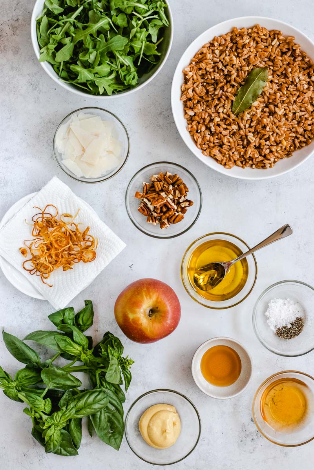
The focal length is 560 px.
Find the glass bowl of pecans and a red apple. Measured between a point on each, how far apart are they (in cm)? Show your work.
Glass bowl of pecans: at (163, 200), depth ≈ 66.1 cm
Red apple: at (147, 310), depth ≈ 64.4 cm
Offset across the image ≈ 13.0 cm
Depth offset = 66.1 − 64.4 = 1.7 cm
Straight-line distance = √(offset across the image² + depth offset²) = √(13.0² + 1.7²) = 13.1 cm
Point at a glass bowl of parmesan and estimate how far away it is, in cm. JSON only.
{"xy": [91, 145], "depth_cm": 64.9}
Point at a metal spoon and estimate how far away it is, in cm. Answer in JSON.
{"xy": [221, 268], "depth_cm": 66.6}
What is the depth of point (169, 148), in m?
0.688
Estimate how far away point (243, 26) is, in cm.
64.4
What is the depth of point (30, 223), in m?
0.671
